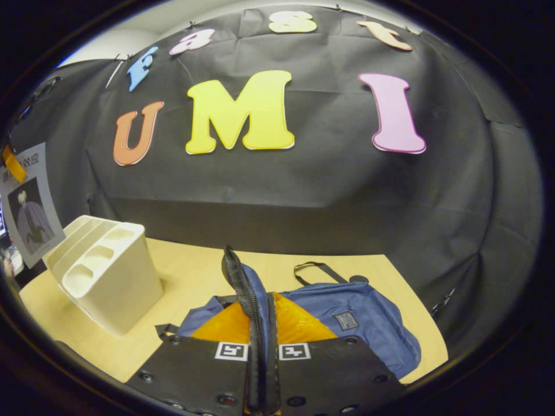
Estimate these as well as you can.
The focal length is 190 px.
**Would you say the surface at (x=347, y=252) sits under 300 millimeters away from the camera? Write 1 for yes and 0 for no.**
0

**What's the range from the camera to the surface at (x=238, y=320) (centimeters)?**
9.0 centimeters

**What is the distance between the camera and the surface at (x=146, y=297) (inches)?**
10.9 inches

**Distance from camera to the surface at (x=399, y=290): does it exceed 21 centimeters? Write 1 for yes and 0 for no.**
1

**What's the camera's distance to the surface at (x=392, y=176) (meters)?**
0.444 meters

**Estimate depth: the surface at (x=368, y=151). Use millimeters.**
434 millimeters

